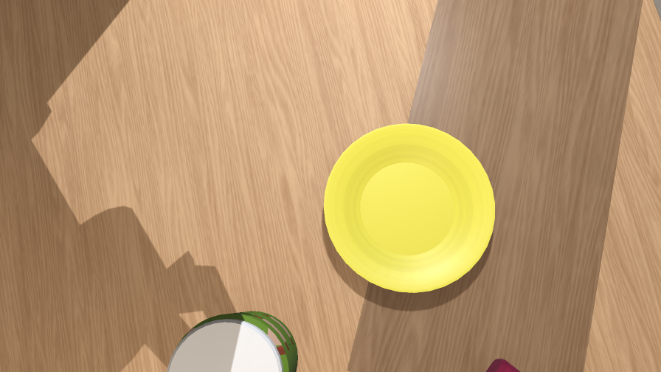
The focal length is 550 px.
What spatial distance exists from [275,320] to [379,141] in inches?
8.02

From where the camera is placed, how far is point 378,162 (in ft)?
1.838

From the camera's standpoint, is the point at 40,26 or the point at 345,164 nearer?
the point at 345,164

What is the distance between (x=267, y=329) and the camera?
405 mm

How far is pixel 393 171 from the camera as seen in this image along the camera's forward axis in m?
0.562

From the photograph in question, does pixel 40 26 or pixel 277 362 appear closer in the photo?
pixel 277 362

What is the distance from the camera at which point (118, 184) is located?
22.11 inches

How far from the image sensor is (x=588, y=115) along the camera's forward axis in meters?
0.580

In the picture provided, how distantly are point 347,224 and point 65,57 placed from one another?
0.354 m

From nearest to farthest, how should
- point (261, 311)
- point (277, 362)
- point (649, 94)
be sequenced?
point (277, 362)
point (261, 311)
point (649, 94)

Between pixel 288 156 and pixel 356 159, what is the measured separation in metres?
0.072

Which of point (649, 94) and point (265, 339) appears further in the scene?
point (649, 94)

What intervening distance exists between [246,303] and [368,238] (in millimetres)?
136

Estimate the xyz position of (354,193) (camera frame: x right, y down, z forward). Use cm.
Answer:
(2.4, 0.7, 55.3)

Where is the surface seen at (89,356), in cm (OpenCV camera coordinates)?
(-23.1, 16.4, 52.6)

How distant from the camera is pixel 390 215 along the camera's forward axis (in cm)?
55.2

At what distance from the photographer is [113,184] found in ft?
1.842

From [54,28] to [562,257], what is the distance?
0.588 meters

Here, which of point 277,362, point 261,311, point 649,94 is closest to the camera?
point 277,362

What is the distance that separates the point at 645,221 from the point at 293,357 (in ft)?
1.250

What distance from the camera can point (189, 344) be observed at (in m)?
0.385

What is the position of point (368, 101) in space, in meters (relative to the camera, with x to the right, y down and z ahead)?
(0.040, -0.090, 0.582)

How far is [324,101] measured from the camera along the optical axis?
58.2 cm
